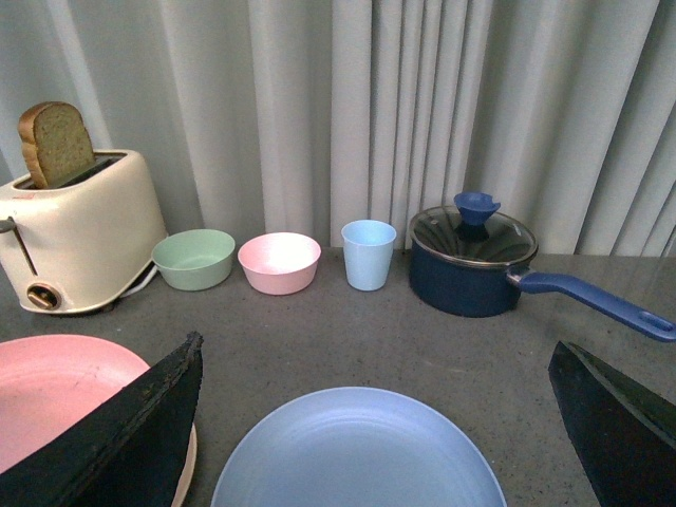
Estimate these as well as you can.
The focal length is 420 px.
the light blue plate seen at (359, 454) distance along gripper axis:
159 mm
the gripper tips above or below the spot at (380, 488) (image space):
above
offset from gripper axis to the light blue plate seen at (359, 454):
10 mm to the right and 268 mm down
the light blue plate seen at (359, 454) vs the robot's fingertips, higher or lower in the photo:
lower
